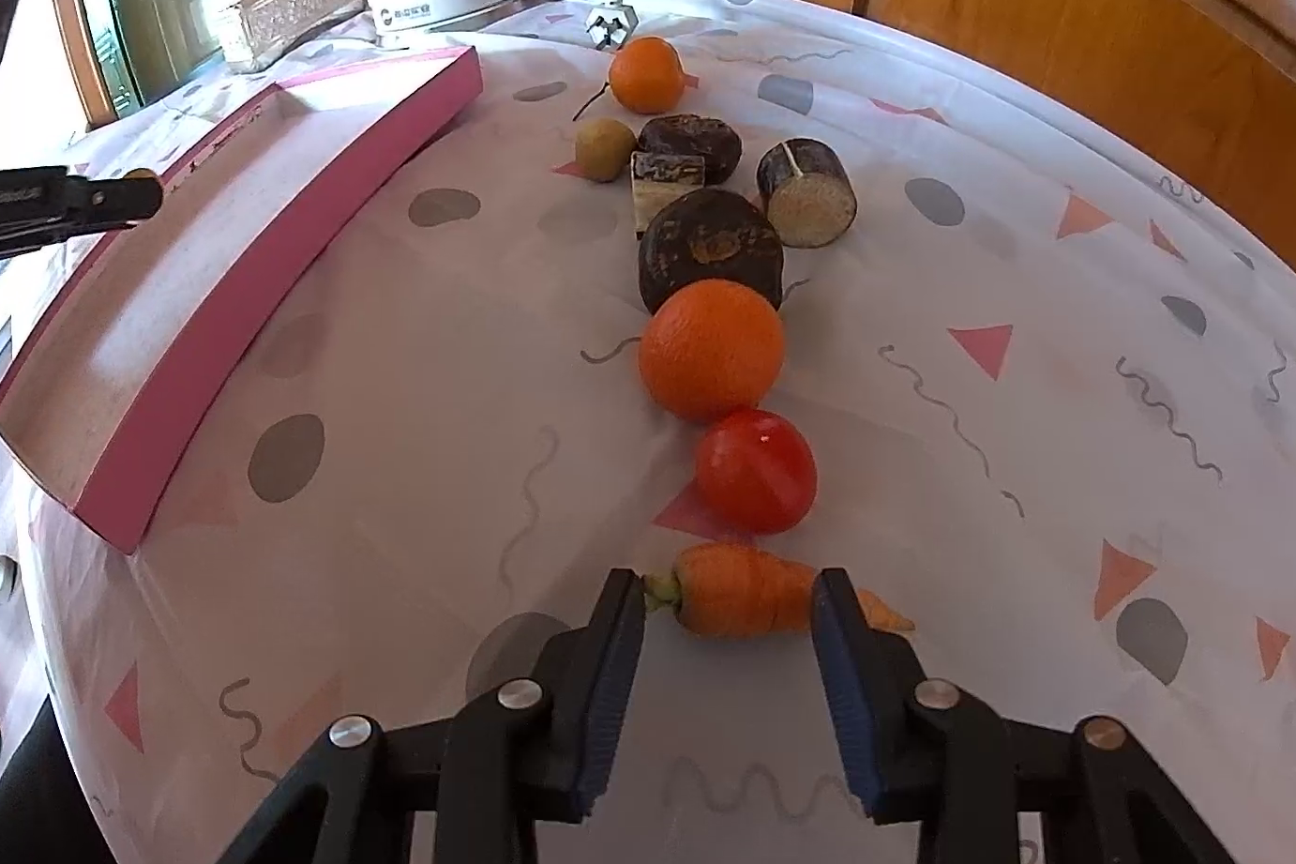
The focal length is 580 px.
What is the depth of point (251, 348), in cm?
15.7
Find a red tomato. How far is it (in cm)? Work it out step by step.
Pixel: (755, 469)
Opposite edges: (711, 427), (803, 519)
Apparent size = √((803 - 711)² + (519 - 427)²) = 130 px
Actual size ≈ 3.2 cm
Distance = focal length · actual size / apparent size = 580 · 3.2 / 130 = 14.3 cm
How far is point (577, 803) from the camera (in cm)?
6.1
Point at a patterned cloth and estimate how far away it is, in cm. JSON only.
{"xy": [1020, 434], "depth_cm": 17.3}
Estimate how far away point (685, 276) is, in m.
0.168
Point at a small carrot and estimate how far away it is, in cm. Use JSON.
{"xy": [739, 603], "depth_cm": 11.9}
